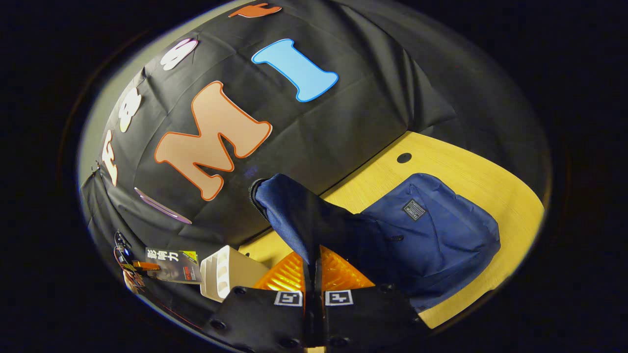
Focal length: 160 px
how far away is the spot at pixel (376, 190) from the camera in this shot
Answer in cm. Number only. 46
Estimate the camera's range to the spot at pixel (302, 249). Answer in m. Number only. 0.11
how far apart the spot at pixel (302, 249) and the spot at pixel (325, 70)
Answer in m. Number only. 0.54
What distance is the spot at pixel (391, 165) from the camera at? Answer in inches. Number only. 20
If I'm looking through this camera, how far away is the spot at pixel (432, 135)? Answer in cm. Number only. 48
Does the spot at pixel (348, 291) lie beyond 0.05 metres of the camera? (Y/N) Y
